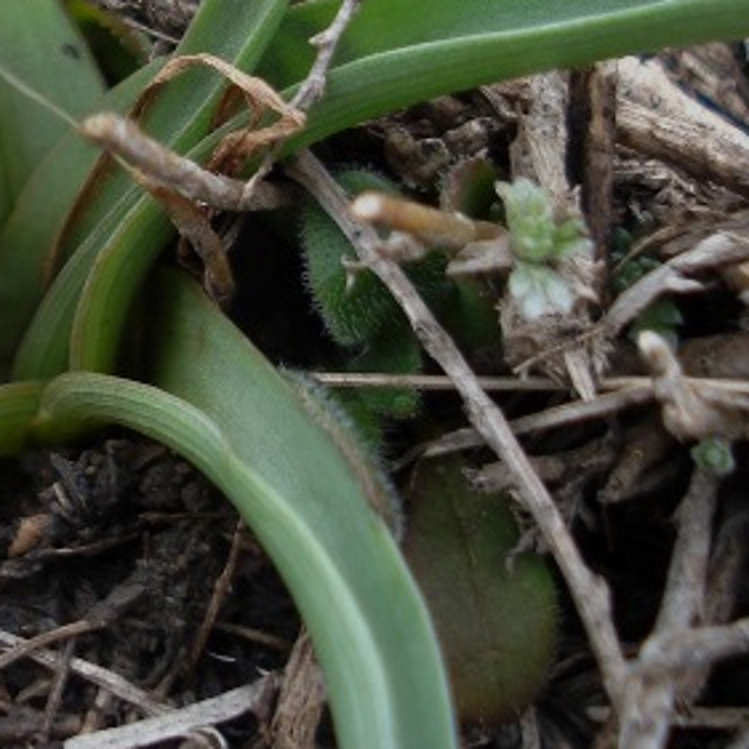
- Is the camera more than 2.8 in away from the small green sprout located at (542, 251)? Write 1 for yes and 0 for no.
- 1
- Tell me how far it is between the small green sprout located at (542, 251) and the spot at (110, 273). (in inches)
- 1.3 in.
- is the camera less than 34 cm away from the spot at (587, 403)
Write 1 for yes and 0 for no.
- 1
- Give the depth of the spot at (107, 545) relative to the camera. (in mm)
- 187 mm.
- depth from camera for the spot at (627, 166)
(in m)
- 0.187 m.
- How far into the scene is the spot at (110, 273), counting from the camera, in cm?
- 18.1 cm.
